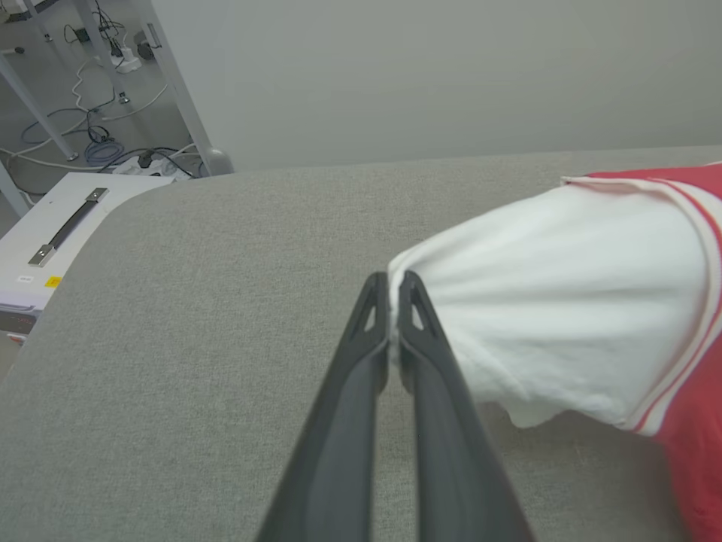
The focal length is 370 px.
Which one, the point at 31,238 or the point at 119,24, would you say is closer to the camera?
the point at 31,238

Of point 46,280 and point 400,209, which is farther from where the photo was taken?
point 46,280

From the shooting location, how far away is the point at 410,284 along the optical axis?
0.311 feet

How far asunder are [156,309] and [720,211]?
0.370m

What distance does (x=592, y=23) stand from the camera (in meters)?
0.493

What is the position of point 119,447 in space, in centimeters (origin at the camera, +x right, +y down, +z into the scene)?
(-16.4, 12.0, 25.4)

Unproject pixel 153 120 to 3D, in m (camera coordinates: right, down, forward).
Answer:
(-0.721, -0.522, 1.269)

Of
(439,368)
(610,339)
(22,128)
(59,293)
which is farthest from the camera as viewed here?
(22,128)

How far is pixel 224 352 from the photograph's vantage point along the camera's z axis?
0.289 m

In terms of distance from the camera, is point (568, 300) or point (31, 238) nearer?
point (568, 300)

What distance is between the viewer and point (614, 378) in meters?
0.119

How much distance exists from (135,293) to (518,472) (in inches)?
13.39

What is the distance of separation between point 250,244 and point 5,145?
1451 millimetres

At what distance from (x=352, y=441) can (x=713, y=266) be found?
13.1 centimetres

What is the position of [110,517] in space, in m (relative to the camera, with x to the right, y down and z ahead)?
(-0.155, 0.153, 0.230)

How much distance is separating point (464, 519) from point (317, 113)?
0.650m

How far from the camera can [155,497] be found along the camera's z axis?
0.769ft

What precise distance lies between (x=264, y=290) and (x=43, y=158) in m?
1.297

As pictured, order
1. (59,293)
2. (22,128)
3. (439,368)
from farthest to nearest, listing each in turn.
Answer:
(22,128) → (59,293) → (439,368)

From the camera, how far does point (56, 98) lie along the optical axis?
141.4 cm

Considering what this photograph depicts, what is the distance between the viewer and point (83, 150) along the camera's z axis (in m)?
1.154

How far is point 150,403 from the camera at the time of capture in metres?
0.271

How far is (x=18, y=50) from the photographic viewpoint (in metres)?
1.784
